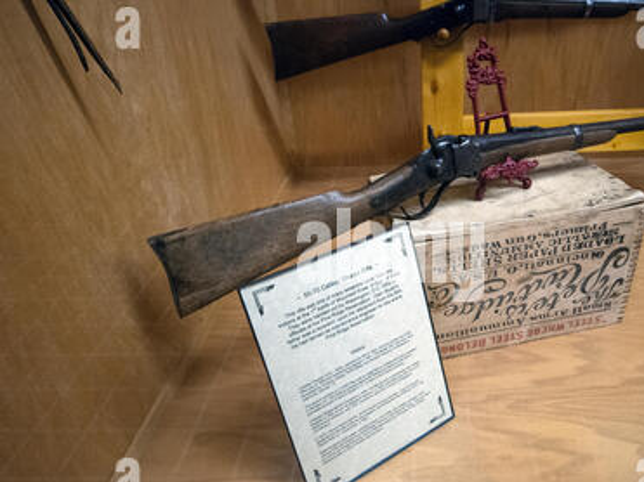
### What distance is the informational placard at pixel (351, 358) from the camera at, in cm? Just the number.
81.9

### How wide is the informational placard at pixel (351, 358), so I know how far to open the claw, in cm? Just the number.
22.5

